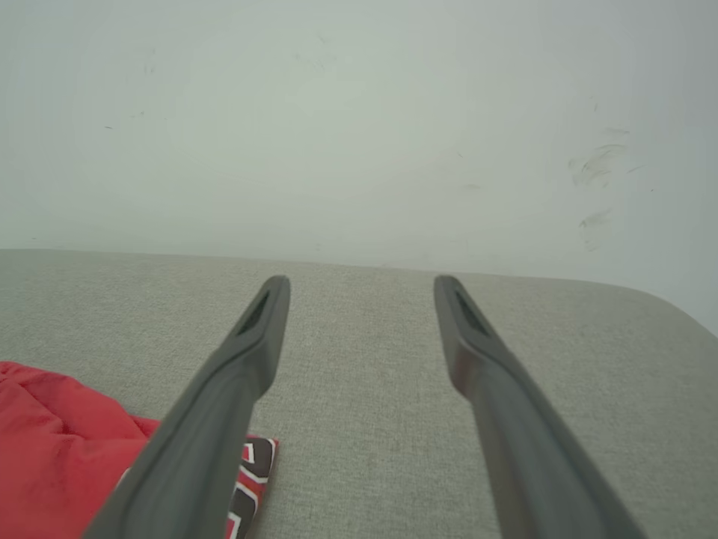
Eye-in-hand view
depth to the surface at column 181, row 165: 66.1 cm
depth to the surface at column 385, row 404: 26.3 cm
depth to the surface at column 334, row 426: 24.6 cm
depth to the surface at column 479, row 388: 7.8 cm
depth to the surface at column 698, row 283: 64.2 cm
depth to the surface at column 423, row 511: 19.9 cm
